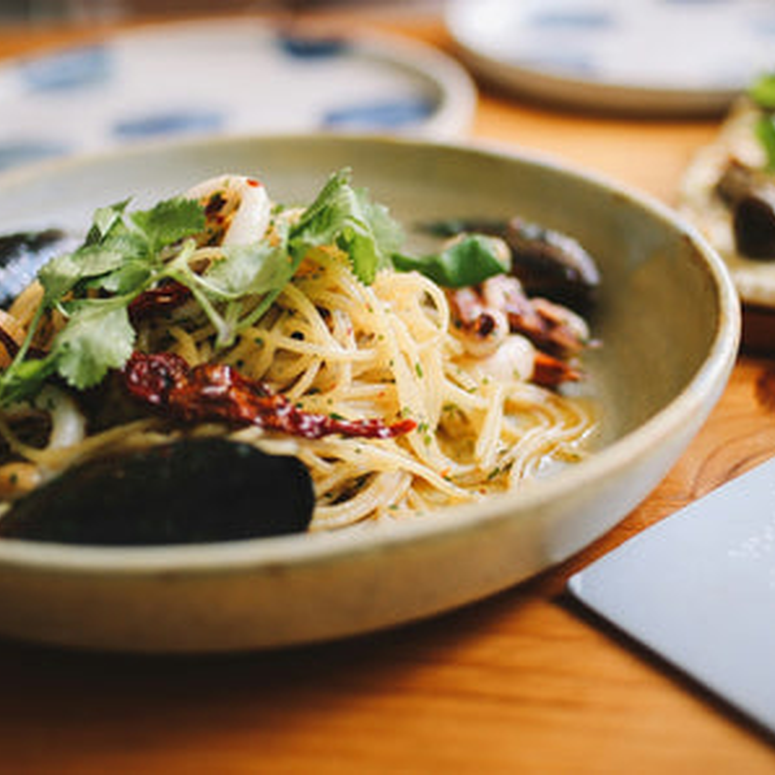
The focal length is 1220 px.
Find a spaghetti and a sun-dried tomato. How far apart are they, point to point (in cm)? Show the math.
Spaghetti: at (261, 365), depth ≈ 31.3 cm
Sun-dried tomato: at (235, 399), depth ≈ 28.3 cm
Difference in the image plane ≈ 0.9 cm
Depth difference = 31.3 − 28.3 = 3.0 cm
Distance = √(difference in the image plane² + depth difference²) = √(0.9² + 3.0²) = 3.1 cm
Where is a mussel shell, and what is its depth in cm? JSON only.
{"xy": [167, 498], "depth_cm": 24.9}
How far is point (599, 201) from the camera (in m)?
0.37
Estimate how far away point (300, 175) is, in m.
0.40
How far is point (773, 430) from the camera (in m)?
0.33
